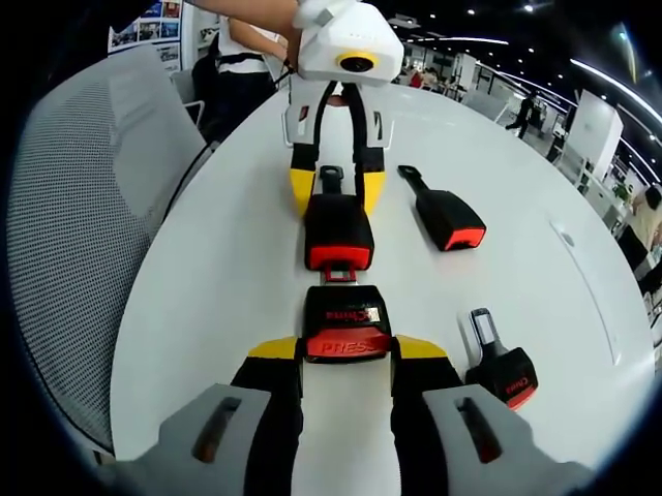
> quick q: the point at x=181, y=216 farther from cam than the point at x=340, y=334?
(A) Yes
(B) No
(A)
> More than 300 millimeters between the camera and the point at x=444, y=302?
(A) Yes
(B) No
(B)
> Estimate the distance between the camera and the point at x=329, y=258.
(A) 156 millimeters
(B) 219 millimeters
(A)
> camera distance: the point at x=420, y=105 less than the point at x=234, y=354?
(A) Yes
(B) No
(B)
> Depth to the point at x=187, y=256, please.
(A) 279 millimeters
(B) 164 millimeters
(B)
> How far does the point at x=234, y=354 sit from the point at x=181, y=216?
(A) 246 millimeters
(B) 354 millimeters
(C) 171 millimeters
(C)
